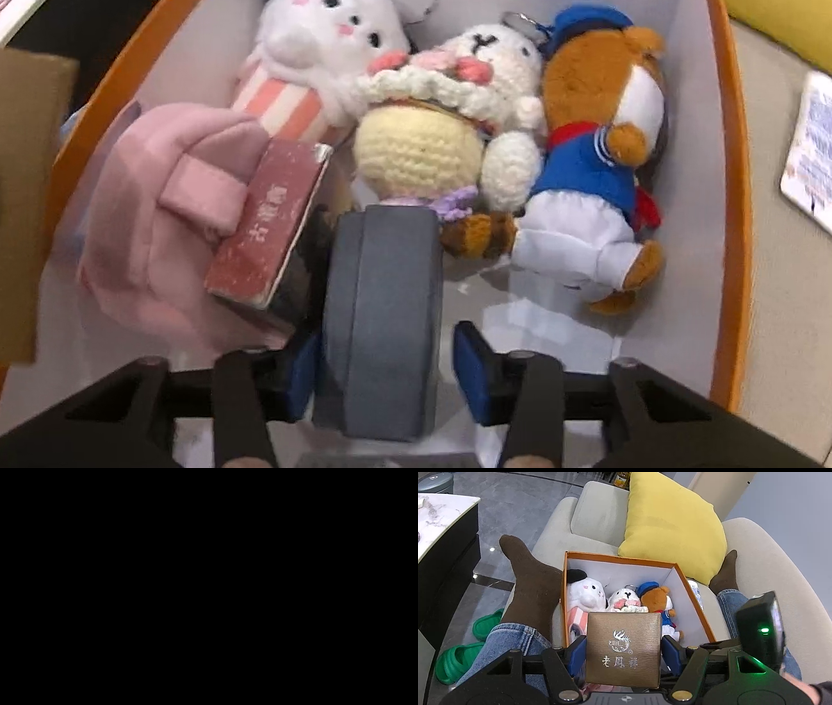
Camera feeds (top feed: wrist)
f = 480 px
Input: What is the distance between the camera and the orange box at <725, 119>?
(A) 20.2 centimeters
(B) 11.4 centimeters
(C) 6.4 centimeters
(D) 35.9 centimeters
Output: B
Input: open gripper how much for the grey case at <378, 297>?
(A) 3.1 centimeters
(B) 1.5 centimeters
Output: A
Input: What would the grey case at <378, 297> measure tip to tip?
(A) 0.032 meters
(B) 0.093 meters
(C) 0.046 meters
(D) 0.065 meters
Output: D
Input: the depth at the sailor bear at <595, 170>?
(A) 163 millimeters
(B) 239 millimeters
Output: A
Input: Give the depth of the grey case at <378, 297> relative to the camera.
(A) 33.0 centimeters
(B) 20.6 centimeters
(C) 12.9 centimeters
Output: C
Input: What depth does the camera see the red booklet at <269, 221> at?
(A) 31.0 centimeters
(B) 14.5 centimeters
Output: B
